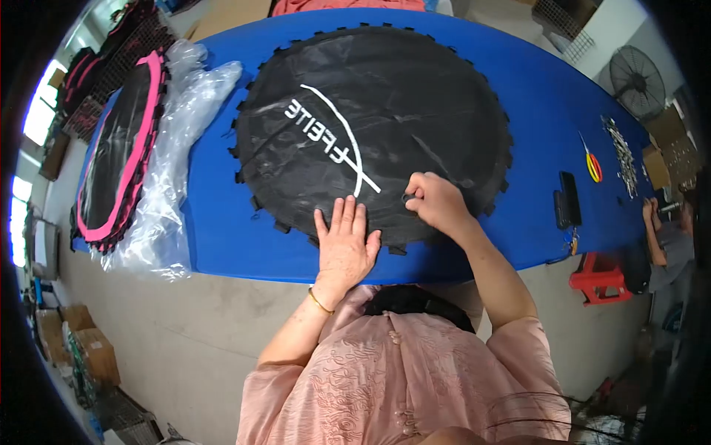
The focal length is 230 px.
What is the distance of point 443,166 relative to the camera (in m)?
0.490

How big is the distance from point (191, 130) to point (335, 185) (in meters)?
0.466

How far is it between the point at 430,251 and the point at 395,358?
9.92 inches

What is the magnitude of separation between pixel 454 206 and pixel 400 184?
0.148 m

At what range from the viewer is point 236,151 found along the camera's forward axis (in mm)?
468

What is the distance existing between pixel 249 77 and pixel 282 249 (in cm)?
51.5

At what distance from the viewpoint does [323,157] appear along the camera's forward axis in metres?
0.479

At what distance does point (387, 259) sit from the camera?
17.53 inches

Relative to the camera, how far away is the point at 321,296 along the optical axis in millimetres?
381

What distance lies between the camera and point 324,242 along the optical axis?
0.422 metres

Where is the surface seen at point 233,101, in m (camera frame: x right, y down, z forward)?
(-0.368, -0.334, 0.501)

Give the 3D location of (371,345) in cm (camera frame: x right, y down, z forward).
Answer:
(0.9, 15.5, 25.3)

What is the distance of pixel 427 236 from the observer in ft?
1.436

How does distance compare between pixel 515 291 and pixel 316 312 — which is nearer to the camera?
pixel 515 291

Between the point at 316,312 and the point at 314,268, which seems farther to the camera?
the point at 314,268

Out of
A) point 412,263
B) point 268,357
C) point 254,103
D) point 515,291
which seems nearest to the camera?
point 515,291

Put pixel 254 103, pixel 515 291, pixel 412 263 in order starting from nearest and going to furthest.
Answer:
pixel 515 291 < pixel 412 263 < pixel 254 103

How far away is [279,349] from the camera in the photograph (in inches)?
13.80

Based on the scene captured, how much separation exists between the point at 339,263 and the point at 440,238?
20.5 cm

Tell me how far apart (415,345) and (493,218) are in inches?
13.76

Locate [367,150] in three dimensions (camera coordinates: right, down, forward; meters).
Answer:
(0.009, -0.154, 0.489)

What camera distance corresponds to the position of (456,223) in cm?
34.3
